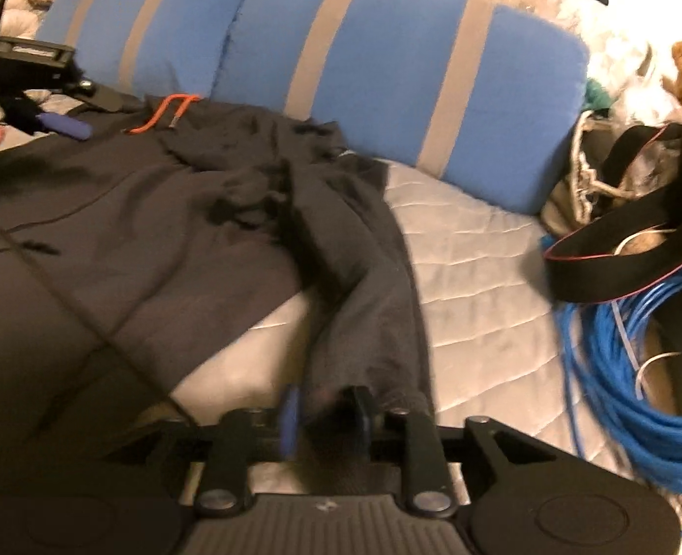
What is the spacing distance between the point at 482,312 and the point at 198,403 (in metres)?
0.25

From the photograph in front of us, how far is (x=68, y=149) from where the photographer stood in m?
0.35

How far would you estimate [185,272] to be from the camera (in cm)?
25.5

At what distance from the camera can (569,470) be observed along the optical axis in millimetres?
56

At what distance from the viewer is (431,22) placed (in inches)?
17.17

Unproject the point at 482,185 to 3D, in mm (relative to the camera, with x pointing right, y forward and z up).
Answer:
(211, 511, 140)

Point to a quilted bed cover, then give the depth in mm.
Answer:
(474, 289), 340 mm

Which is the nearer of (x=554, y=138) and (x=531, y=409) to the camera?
(x=531, y=409)

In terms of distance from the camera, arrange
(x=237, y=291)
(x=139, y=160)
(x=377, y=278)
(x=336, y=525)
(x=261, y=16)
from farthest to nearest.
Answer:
(x=261, y=16) → (x=139, y=160) → (x=237, y=291) → (x=377, y=278) → (x=336, y=525)

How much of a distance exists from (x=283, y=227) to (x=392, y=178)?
0.21 metres

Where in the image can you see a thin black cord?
(80, 318)

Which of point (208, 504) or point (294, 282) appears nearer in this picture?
point (208, 504)

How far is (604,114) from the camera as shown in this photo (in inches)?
16.92

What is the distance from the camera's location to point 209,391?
0.661 ft

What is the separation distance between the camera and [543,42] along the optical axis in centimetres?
40.2

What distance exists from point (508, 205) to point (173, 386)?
0.51 metres

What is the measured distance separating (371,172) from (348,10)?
32.0 cm

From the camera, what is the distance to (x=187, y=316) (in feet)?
0.72

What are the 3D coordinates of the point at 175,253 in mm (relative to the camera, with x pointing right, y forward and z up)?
(-129, 266, 20)
